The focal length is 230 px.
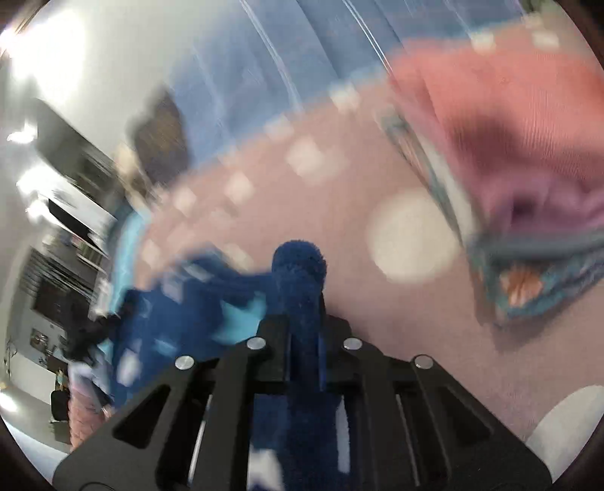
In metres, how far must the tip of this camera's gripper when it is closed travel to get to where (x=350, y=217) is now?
0.086

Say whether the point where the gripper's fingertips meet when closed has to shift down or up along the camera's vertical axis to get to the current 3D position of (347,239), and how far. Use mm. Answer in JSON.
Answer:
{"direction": "up", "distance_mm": 38}

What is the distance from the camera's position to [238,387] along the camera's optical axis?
57 millimetres

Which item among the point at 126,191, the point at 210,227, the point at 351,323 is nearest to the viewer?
the point at 351,323

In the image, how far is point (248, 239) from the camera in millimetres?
260

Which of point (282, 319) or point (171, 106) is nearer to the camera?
point (282, 319)

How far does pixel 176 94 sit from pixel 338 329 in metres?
1.160

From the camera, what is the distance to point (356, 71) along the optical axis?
0.489 metres

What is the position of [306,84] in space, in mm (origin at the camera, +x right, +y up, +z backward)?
(13, 464, -577)

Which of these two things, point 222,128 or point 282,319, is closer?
point 282,319

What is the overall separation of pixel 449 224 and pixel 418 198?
0.033 m

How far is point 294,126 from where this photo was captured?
47.9 centimetres

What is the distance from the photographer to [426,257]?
12.6 centimetres

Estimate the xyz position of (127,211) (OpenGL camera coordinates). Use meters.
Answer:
(-1.009, 0.171, -1.064)

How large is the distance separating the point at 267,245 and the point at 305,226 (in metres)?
0.046

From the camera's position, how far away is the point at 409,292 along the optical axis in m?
0.124

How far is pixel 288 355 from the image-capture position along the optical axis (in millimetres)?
77

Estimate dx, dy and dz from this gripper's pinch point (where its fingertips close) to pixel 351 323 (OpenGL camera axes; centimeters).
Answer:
(3.0, -1.5, -0.8)

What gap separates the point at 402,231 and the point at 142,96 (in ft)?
4.805

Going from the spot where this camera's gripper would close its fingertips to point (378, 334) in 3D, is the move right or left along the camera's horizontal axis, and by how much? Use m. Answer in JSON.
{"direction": "right", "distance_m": 0.043}

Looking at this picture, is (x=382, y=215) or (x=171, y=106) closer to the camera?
(x=382, y=215)

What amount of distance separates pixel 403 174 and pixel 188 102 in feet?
3.306

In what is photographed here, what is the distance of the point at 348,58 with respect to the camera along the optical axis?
0.492 m

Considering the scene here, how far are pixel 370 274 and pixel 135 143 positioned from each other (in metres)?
1.452

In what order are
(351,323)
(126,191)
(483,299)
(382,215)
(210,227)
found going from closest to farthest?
(483,299)
(351,323)
(382,215)
(210,227)
(126,191)

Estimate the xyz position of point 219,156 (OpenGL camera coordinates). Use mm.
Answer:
(-248, 253, -634)

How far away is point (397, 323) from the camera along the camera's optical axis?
11.9 cm
